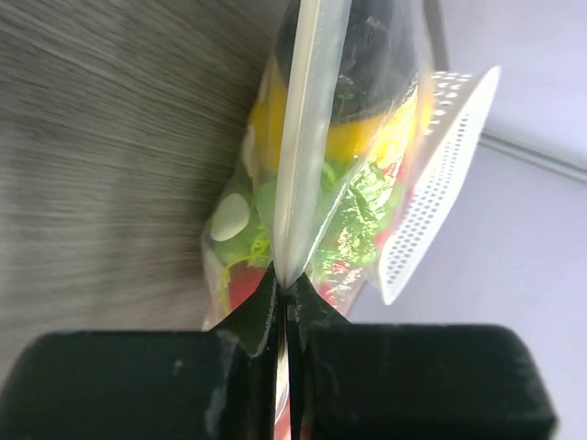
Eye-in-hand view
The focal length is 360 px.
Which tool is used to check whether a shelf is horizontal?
A spirit level.
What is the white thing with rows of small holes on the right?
It looks like part of a white perforated plastic basket or tray.
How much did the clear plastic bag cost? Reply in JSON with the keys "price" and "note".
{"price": null, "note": "The photo doesn't show what the bag cost."}
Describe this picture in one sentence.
A dark gripper is at the edge of a clear plastic bag with colourful contents, on a dark wood-like surface beside a white item full of holes.
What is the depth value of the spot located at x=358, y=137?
Somewhere near 16.4 centimetres.
